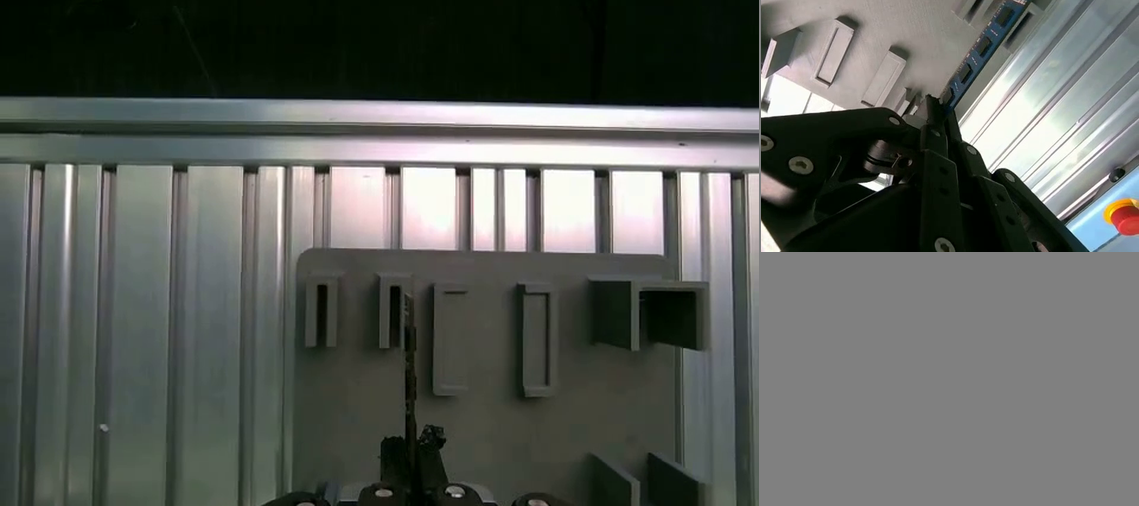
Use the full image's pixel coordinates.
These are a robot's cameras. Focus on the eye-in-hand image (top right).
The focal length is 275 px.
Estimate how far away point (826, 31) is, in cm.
22.5
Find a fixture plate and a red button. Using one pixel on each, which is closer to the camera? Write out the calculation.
Fixture plate: pixel (869, 20), depth ≈ 21.9 cm
Red button: pixel (1125, 215), depth ≈ 26.7 cm
Depths: 21.9 < 26.7
Closer to the camera: fixture plate
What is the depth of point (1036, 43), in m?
0.230
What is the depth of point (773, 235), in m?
0.065
